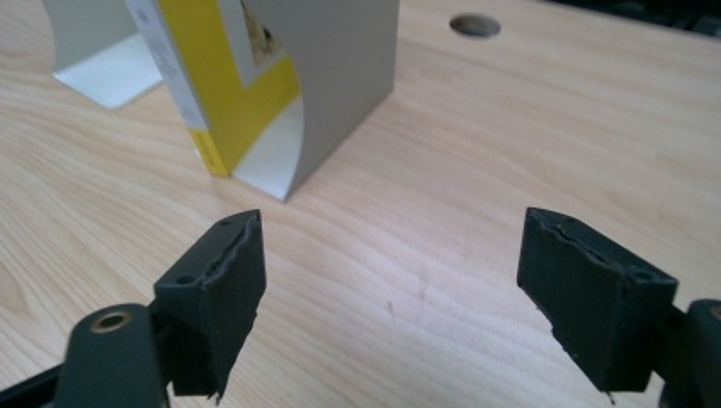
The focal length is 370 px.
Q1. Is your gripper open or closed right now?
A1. My gripper is open, with a wide gap between its two black fingers.

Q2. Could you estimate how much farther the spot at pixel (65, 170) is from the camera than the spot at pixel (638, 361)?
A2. 18.0cm

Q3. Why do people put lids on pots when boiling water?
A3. A lid keeps the heat in, so the water boils faster.

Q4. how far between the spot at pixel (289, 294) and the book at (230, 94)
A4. 12.1cm

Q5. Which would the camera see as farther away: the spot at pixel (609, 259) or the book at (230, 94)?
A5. The book at (230, 94)

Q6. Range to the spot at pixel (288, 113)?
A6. 27.8cm

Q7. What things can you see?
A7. A grey holder, a yellow and white book-like item, a wooden table with a round hole, and my gripper fingers.

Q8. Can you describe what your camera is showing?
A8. My two black gripper fingers are over a light wooden table, with a yellow and white item standing in a grey holder beyond them.

